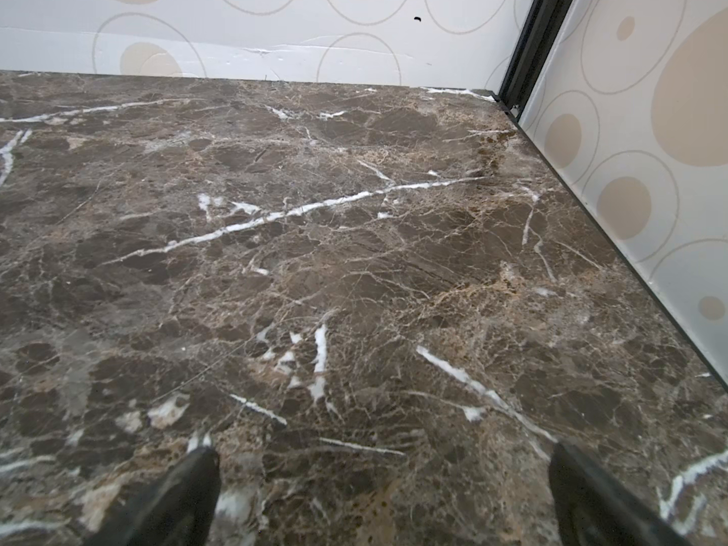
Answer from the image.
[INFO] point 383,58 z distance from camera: 15.7 inches.
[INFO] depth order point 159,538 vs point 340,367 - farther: Point 340,367.
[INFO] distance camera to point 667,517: 5.8 inches.
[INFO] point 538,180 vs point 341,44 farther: Point 341,44.
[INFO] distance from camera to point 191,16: 13.6 inches.
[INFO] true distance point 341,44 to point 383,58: 2.0 inches.
